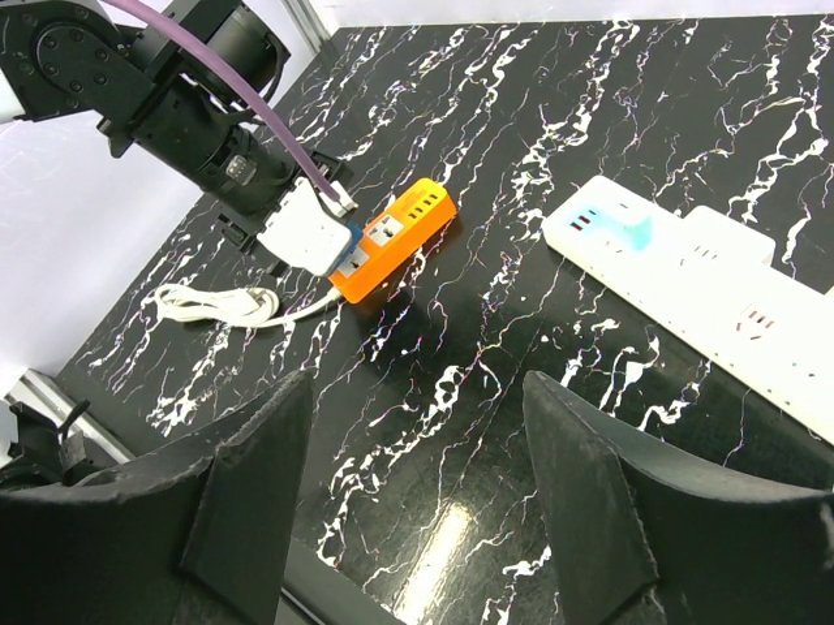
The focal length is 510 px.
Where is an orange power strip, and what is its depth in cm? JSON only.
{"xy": [415, 218], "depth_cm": 55.2}
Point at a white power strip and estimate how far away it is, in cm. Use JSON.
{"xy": [696, 272], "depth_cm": 34.2}
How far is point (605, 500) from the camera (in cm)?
8.4
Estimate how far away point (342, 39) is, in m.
0.88
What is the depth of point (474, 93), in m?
0.67
